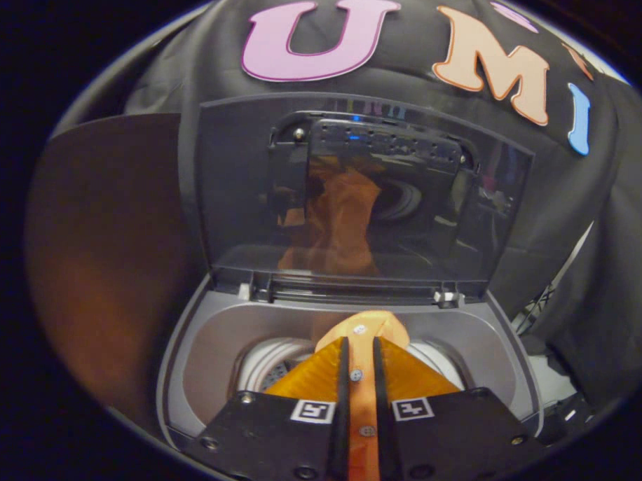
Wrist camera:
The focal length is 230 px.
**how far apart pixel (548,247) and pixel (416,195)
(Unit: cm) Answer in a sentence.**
I get 66.4 cm.

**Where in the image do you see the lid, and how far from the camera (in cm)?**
(360,192), 19.5 cm

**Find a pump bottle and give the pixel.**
This image doesn't seem to have a pump bottle in it.

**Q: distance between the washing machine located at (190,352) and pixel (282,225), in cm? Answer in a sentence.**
That's roughly 15.8 cm.

